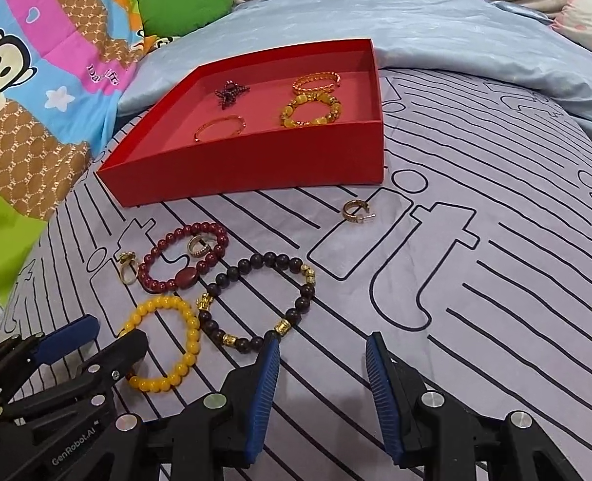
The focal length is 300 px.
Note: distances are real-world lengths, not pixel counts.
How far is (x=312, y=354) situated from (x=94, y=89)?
628mm

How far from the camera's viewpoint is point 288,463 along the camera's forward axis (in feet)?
0.357

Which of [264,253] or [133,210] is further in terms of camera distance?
[133,210]

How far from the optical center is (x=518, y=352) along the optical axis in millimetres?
112

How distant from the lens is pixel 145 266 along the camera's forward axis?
20.0 centimetres

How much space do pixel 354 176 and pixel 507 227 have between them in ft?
0.353

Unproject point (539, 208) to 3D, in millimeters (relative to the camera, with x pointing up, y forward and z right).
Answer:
(27, 160, 168)

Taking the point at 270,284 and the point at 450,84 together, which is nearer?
the point at 270,284

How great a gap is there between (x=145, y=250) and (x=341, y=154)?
0.528ft

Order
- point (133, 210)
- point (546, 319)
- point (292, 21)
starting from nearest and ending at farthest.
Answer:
point (546, 319), point (133, 210), point (292, 21)

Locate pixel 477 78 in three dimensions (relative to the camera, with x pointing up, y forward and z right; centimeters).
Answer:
(22.1, 30.2, 22.9)

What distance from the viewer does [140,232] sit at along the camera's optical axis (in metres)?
0.230

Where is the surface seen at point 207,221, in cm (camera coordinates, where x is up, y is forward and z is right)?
(1.4, 21.7, -6.5)

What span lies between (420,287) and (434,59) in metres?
0.317

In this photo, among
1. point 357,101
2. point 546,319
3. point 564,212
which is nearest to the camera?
point 546,319

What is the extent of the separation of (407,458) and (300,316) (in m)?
0.100

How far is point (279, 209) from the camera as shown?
206 millimetres

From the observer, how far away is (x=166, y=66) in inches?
18.49

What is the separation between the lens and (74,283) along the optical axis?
0.216 metres

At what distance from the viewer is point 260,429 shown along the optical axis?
0.075 m

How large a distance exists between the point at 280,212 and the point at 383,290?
88 millimetres

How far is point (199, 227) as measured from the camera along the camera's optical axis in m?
0.209
